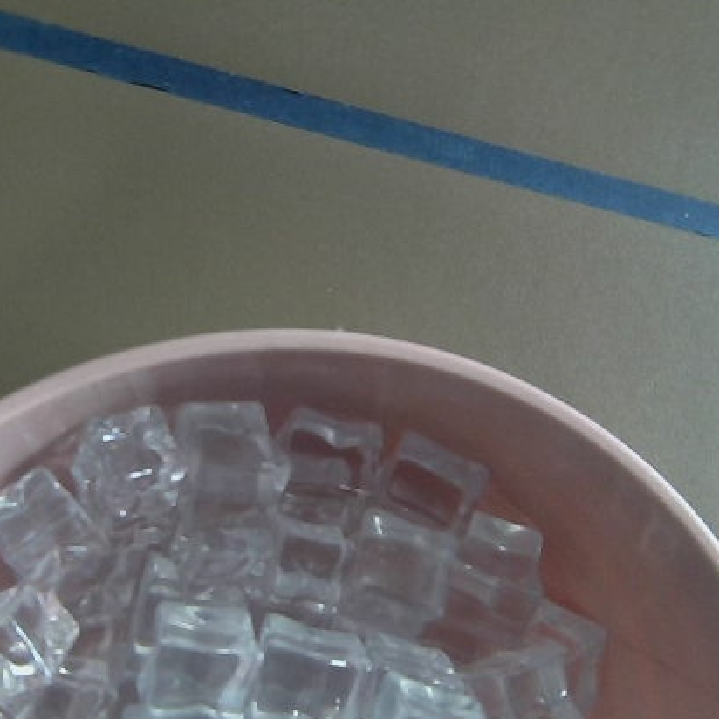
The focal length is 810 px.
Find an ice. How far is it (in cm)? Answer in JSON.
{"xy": [201, 664], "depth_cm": 18.0}
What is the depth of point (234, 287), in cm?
23.2
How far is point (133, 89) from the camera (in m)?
0.23
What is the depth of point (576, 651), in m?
0.20
